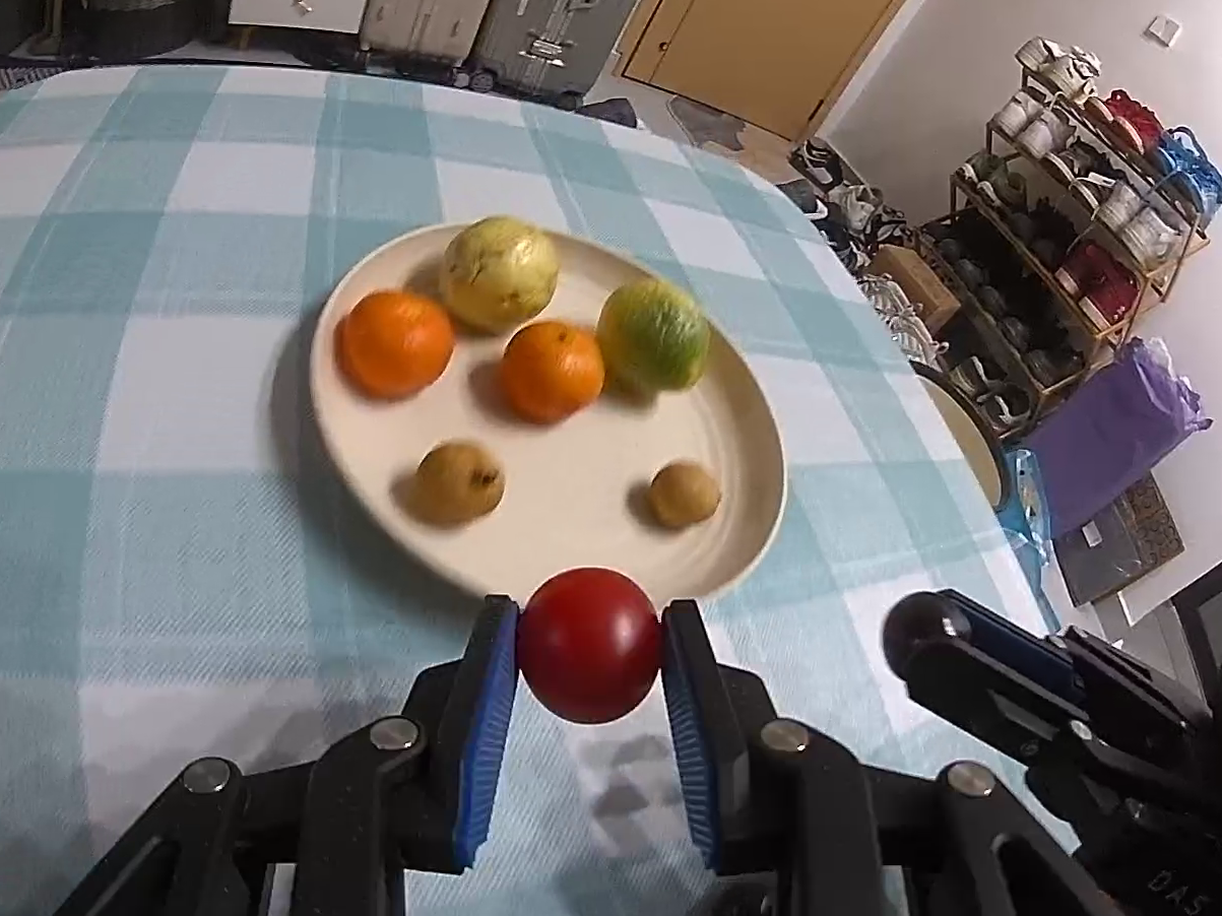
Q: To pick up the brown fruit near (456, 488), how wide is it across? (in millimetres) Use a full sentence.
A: A grasp on the brown fruit near (456, 488) requires a jaw opening of about 30 mm.
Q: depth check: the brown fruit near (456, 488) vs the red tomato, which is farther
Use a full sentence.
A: From the camera's viewpoint, the farther of the brown fruit near (456, 488) and the red tomato is the brown fruit.
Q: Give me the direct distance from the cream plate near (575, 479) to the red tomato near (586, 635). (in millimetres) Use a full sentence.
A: The vector from the cream plate near (575, 479) to the red tomato near (586, 635) has a length of 133 mm.
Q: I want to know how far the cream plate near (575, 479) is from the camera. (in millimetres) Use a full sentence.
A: The distance from the camera to the cream plate near (575, 479) comes out to 244 mm.
